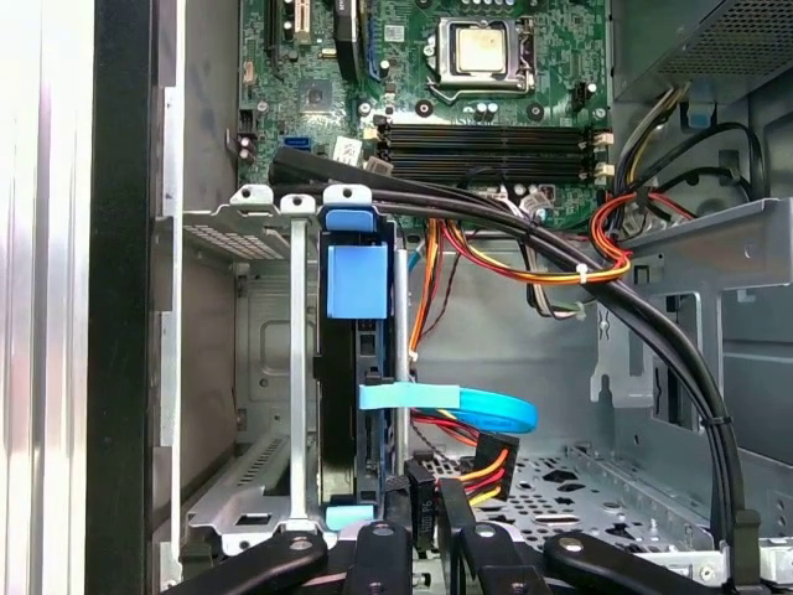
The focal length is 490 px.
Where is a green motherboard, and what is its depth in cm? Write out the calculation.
Position in the image: (295, 96)
Edges: (239, 91), (606, 91)
Apparent size = 606 - 239 = 367 px
Actual size ≈ 24.5 cm
Depth = focal length * actual size / apparent size = 490 * 24.5 / 367 = 32.7 cm
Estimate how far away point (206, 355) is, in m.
0.260
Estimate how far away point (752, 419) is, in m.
0.264
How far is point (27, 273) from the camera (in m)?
0.322
